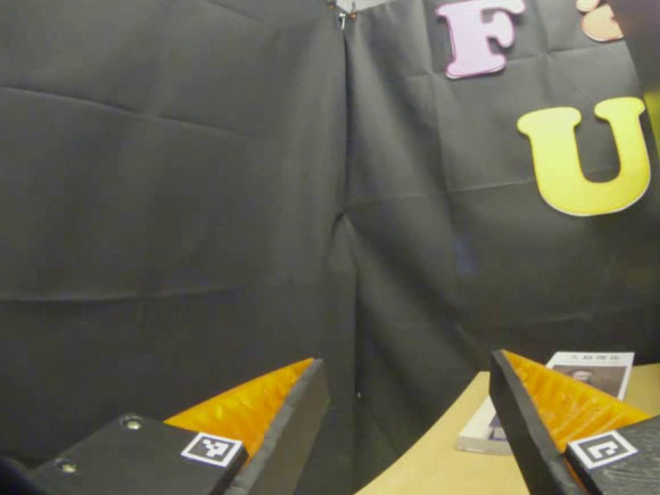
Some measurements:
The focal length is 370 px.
So how far away from us is the booklet at 605,374 in this picture? [inches] Round it. Write numbers in words.
Answer:
Eighteen inches.
Camera distance of the point at 653,13? [inches] Round it. Write numbers in words.
Answer:
Ten inches.
Let me know the depth of the point at 230,220. [inches] Round it. Write numbers in words.
Answer:
Thirty-one inches.
Roughly how far is the point at 649,338 from the booklet at 605,374 in the actual scene? [inches] Round it. Write numbers in words.
Answer:
Fourteen inches.
I need to know which of the point at 154,270 and the point at 386,178 is farther from the camera.
Answer:
The point at 386,178.
Is the point at 126,157 nearer than 50 inches to the camera or not? Answer yes or no.
Answer:
Yes.
Tell me which of the point at 649,338 and the point at 267,65 is more distant from the lens.
Answer:
The point at 267,65.
